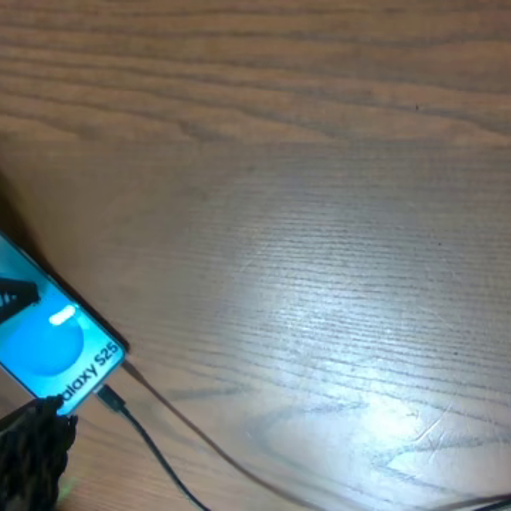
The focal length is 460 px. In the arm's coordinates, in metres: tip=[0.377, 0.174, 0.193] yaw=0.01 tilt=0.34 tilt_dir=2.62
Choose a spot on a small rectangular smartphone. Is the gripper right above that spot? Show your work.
Small rectangular smartphone: at (54, 347)
Going straight down, the gripper lands at: (374, 230)
Error right in the image ≈ -0.234 m
Error up in the image ≈ -0.104 m
Image right, in the arm's axes = (cos(yaw), sin(yaw)) = (cos(0.01), sin(0.01)) = (1.000, 0.010)
Image up, in the arm's axes = (-sin(yaw), cos(yaw)) = (-0.010, 1.000)
Move = error right · image right + error up · image up = -0.234 · (1.000, 0.010) + (-0.104) · (-0.010, 1.000) = (-0.233, -0.106) m
Target = tip + move = (0.377, 0.174) + (-0.233, -0.106) = (0.144, 0.068) m
Distance to move = √((-0.233)² + (-0.106)²) = 0.256 m
Lined up (within 0.02 m)? 0.256 ≥ 0.02, so no
